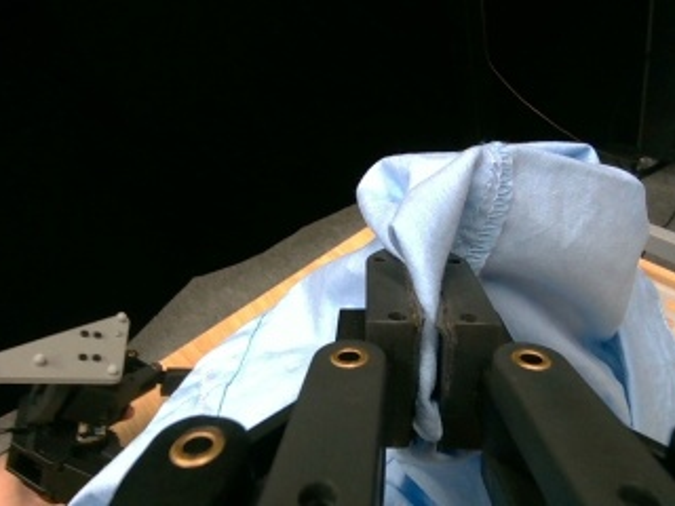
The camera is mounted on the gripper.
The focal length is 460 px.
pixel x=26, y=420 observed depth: 0.270 metres.
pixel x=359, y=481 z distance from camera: 0.051 metres.
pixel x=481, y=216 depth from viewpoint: 0.118 metres.
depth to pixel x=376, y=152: 1.337 metres.
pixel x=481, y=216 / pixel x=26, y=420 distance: 0.280 metres.
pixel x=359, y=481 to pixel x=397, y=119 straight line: 1.335 metres.
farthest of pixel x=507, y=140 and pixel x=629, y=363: Pixel x=507, y=140.
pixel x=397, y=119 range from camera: 1.310 metres.
